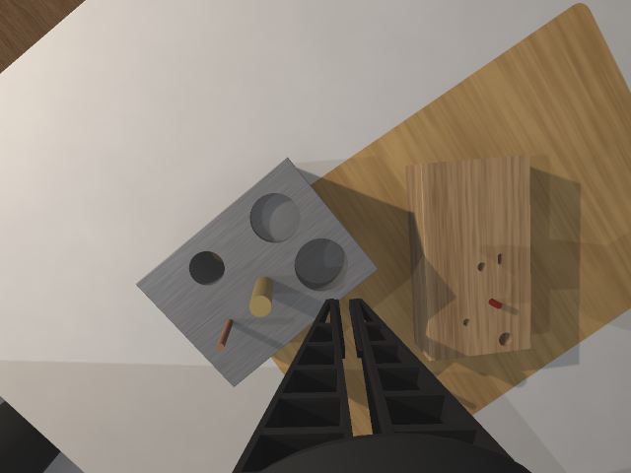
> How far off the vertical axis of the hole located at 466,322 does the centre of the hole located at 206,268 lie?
Approx. 7.6 inches
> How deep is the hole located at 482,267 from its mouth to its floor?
Approx. 0.4 inches
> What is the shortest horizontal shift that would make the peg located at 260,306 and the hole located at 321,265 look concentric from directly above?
Approx. 1.5 inches
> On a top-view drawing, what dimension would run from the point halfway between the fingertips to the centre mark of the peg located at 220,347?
Approx. 2.7 inches
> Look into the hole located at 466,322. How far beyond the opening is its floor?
Approx. 0.2 inches
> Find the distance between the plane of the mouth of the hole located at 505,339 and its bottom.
Approx. 0.4 inches
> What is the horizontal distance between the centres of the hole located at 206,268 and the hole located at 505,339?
Approx. 9.0 inches
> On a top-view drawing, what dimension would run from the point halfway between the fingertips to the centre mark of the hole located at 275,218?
Approx. 1.7 inches
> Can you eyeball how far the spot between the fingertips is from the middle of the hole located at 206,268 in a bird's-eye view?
Approx. 2.8 inches
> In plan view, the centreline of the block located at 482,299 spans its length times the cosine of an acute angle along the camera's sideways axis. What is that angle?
Approx. 85°
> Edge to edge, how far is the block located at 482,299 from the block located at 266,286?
Approx. 1.7 inches
